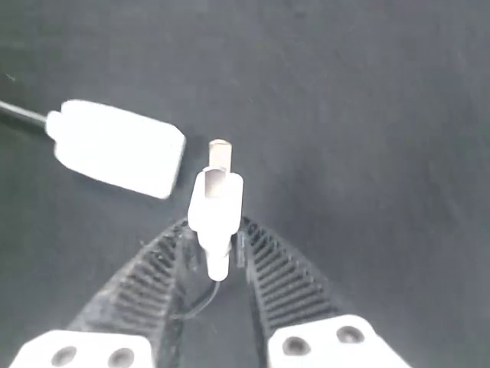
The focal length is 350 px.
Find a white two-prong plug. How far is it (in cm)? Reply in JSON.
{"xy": [217, 201], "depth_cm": 11.6}
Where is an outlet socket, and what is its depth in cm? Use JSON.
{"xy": [114, 156], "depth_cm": 15.2}
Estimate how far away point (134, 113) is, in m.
0.169
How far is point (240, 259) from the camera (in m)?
0.119
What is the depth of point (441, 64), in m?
0.185
